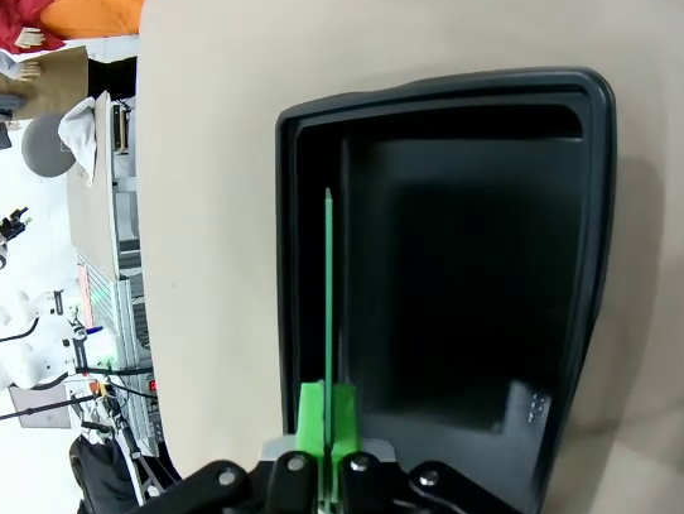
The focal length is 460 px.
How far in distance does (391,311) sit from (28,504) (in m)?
3.14

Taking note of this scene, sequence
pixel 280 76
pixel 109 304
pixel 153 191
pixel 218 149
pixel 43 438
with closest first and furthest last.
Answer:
pixel 280 76, pixel 218 149, pixel 153 191, pixel 109 304, pixel 43 438

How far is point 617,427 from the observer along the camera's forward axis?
121 mm

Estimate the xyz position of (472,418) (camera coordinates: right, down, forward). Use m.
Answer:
(0.052, 0.063, 0.166)

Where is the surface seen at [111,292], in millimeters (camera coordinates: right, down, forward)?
(-754, 108, 1349)

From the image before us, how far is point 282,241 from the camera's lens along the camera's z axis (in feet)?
0.64

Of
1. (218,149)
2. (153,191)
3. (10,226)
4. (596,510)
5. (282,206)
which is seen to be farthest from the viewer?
(10,226)

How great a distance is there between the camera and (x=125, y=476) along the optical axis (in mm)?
1380

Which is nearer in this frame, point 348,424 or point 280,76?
point 348,424

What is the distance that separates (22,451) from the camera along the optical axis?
6.812ft

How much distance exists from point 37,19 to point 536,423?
1950 mm

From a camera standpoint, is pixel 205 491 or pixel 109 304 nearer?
pixel 205 491

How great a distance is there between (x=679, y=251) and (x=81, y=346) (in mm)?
1588

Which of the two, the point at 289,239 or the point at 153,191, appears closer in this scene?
the point at 289,239

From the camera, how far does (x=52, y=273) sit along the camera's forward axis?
7.264ft

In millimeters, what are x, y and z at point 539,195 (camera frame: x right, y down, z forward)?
(64, -21, 137)

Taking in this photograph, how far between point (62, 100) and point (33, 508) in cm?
245.5

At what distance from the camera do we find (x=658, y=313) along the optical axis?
0.362ft

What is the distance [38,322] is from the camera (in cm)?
188.7

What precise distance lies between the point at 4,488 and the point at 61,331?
4.117ft

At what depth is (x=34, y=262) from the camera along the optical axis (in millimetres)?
2153

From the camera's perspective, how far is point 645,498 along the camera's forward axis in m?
0.11

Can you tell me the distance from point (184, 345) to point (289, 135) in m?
0.29
